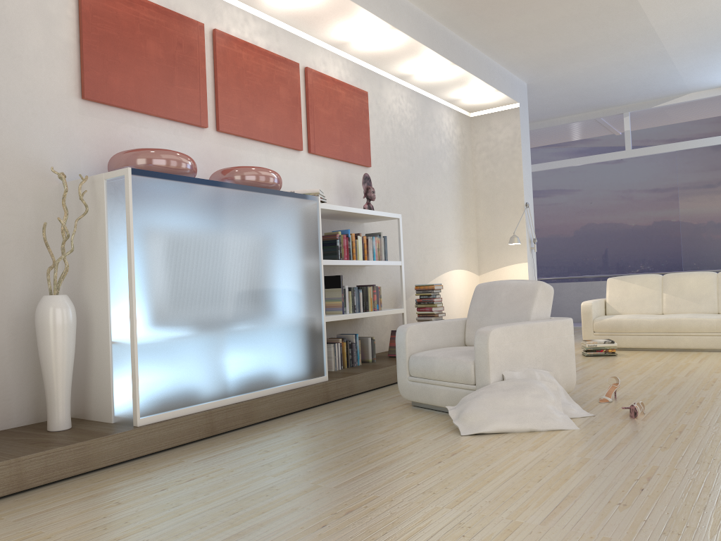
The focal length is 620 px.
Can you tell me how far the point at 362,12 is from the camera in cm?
541

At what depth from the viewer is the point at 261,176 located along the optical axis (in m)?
4.36

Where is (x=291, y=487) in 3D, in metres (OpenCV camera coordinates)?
(-0.30, 0.94, 2.70)

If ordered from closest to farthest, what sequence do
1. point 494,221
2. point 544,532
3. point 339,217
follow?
1. point 544,532
2. point 339,217
3. point 494,221

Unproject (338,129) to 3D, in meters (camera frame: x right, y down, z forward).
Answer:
(-0.22, -1.37, 6.09)

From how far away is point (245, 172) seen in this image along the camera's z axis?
14.2 ft

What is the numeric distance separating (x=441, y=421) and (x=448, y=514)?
1578mm

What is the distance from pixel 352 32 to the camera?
5.84 m

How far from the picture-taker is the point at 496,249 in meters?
8.58

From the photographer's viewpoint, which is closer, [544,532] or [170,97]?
[544,532]

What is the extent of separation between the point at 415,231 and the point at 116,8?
412 cm

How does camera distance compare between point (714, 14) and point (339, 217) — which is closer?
point (339, 217)

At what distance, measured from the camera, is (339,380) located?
4.77 meters

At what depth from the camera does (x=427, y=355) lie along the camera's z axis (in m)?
4.26

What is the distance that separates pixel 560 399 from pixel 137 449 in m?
2.53

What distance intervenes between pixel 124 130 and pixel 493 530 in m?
3.38

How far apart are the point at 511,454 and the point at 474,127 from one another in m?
6.46

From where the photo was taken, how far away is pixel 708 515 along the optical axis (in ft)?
7.15

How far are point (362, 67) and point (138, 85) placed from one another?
2947mm

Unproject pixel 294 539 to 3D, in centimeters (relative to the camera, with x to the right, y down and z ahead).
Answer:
(-23, 92, 214)

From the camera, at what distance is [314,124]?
578 centimetres

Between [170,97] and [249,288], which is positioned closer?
[249,288]

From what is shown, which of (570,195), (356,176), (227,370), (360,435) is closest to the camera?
(360,435)
